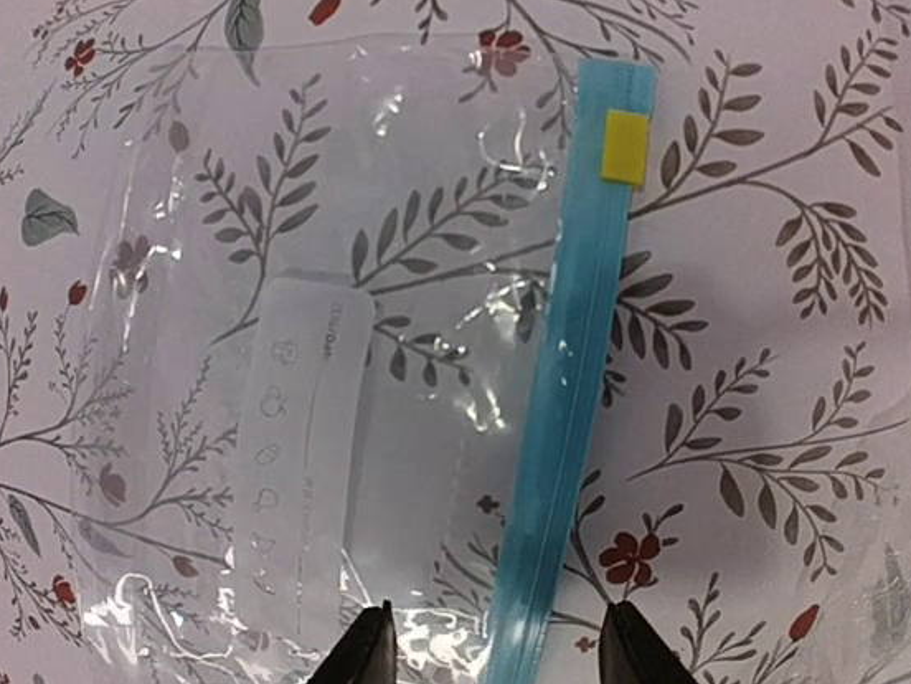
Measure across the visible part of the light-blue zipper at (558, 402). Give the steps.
True size ~ 1.3 cm
Opposite edges: (531, 398), (596, 409)
Apparent size = sqrt((596 - 531)**2 + (409 - 398)**2) = 66 px
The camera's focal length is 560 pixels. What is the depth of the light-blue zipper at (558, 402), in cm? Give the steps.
Depth = focal length * true size / apparent size = 560 * 1.3 / 66 = 11.0 cm
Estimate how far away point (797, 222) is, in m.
0.106
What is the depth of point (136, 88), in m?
0.129
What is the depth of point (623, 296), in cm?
11.1
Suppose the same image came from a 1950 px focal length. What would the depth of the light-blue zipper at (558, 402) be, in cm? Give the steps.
Depth = focal length * true size / apparent size = 1950 * 1.3 / 66 = 38.4 cm
